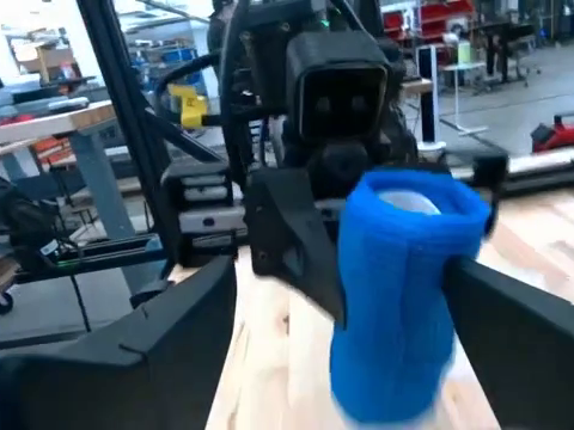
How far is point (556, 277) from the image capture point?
0.403 meters

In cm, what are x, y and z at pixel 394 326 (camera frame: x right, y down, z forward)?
(3.5, 3.6, 12.4)

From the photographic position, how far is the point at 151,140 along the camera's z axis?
58.3 centimetres

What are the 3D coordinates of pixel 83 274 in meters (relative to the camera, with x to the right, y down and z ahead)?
(-0.349, 0.102, 0.682)

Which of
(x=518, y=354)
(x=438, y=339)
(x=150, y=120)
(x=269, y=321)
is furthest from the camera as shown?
(x=150, y=120)

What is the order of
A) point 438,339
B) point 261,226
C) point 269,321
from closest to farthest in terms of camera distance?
point 438,339
point 261,226
point 269,321

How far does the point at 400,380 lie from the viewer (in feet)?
0.438

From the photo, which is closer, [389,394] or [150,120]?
[389,394]

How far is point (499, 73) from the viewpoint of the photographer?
486.1 centimetres

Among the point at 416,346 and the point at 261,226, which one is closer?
the point at 416,346

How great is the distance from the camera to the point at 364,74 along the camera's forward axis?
0.625 ft

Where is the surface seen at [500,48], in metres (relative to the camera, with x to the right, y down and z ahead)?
(2.734, -2.136, 4.780)

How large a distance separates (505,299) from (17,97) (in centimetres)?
162.2

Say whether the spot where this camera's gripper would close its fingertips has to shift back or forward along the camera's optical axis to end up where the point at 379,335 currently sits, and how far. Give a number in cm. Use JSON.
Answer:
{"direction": "forward", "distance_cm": 1.9}

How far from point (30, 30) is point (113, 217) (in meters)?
2.717

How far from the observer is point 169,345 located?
0.213 feet

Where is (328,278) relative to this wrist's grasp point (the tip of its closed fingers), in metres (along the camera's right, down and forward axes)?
(-0.001, 0.006, 0.037)

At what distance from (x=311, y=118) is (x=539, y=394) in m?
0.161

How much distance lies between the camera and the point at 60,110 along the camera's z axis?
1.301 m

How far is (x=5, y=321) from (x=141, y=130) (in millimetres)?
2206

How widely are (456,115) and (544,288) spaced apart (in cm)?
440.1

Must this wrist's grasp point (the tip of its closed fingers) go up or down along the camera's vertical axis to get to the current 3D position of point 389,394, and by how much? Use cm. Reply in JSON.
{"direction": "down", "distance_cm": 4.7}

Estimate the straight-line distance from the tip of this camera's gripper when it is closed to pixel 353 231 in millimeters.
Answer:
19

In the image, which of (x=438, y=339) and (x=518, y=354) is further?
(x=438, y=339)

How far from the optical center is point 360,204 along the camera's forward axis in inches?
4.67

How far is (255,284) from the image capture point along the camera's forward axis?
0.524 metres

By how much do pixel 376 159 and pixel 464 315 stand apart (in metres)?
0.135
